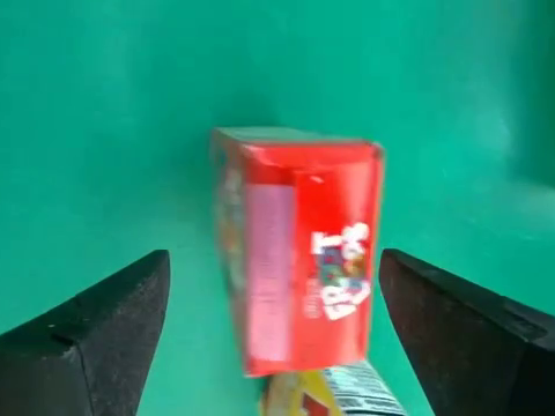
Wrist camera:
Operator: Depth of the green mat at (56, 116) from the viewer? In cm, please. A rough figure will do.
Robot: around 19cm
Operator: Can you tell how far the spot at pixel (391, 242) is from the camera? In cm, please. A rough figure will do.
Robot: around 26cm
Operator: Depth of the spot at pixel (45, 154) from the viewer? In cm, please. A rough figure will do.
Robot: around 20cm
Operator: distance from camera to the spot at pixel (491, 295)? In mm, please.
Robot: around 80mm
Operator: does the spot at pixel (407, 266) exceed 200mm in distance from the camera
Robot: no
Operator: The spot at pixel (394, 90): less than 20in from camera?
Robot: yes
